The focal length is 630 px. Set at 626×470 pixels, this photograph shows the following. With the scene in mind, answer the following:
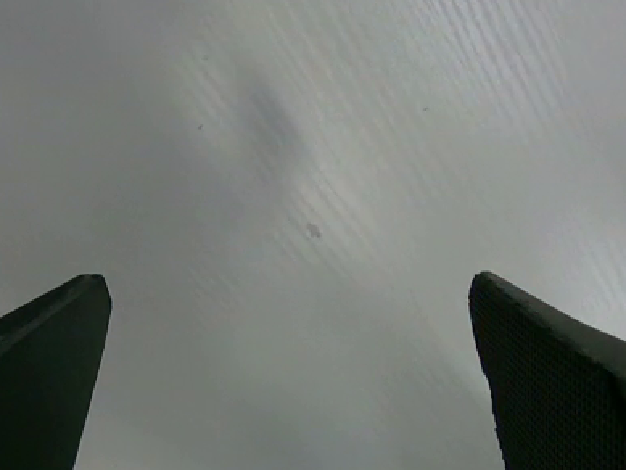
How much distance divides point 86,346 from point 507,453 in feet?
0.293

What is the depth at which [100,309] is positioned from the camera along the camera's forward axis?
0.143 m

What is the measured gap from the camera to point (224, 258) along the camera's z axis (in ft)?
0.784

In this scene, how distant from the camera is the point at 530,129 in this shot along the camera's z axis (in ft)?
0.835

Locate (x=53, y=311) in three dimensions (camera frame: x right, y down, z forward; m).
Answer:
(-0.049, 0.014, 0.116)

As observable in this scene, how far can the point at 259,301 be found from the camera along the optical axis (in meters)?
0.247

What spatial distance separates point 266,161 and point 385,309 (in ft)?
0.263

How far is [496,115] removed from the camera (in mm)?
249

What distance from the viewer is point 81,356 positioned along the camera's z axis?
13.0 cm

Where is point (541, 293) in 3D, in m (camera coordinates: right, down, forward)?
(0.098, 0.025, 0.278)

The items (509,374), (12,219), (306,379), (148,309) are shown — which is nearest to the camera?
(509,374)

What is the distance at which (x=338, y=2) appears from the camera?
22.2 centimetres

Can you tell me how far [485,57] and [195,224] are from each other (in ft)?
0.418

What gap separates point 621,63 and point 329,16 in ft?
0.405

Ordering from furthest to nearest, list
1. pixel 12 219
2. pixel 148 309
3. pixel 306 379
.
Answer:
pixel 306 379 → pixel 148 309 → pixel 12 219

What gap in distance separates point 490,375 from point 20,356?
9.5 cm

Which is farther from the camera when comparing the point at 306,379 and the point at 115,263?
the point at 306,379

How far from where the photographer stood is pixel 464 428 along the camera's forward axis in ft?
0.946

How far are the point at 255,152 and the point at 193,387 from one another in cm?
9.7

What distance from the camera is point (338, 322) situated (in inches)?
10.17

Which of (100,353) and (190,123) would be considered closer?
(100,353)

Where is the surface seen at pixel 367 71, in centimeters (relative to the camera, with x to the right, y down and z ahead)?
(2.0, -6.1, 23.2)

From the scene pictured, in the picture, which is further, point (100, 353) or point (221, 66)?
point (221, 66)
